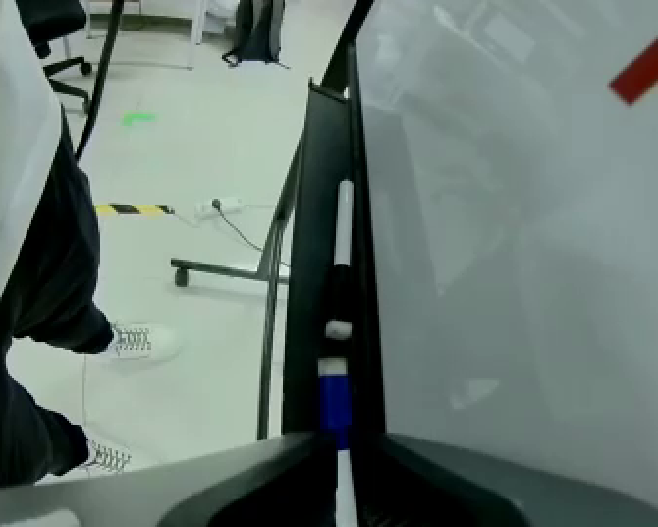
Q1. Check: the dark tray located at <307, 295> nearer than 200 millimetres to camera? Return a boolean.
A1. true

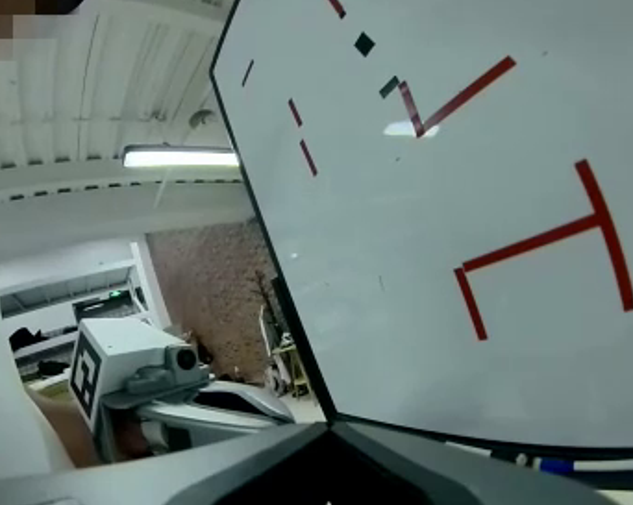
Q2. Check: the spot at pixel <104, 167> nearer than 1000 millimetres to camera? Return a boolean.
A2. false

